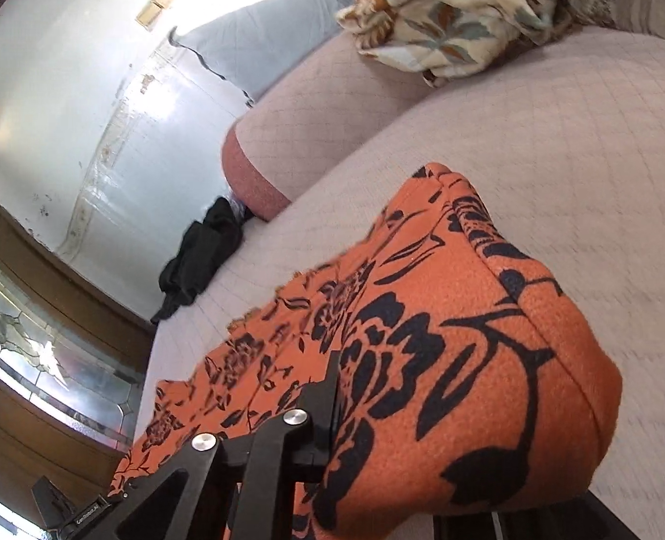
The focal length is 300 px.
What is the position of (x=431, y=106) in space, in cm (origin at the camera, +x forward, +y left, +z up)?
(40.3, -14.9, 25.6)

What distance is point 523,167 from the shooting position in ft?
0.71

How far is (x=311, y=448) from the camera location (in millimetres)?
69

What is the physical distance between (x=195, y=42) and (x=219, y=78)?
0.14 metres

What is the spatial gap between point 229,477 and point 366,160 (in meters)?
0.44

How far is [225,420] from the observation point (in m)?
0.26

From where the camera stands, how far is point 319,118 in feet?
1.53

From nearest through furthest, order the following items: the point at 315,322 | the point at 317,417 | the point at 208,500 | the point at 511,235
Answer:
the point at 208,500 < the point at 317,417 < the point at 511,235 < the point at 315,322

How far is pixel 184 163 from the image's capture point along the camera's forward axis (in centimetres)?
75.7

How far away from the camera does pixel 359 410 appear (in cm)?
7.1

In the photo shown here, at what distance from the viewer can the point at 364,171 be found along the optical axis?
0.42 meters

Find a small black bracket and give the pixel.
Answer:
(87, 518)

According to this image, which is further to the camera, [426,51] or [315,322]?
[426,51]

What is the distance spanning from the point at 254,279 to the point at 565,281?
42.0 cm

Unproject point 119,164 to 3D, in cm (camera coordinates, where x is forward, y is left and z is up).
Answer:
(72.2, 66.3, 32.3)

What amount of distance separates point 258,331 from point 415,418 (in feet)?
0.92

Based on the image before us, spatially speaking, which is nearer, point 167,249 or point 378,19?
point 378,19

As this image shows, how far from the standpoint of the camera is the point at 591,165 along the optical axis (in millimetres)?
166
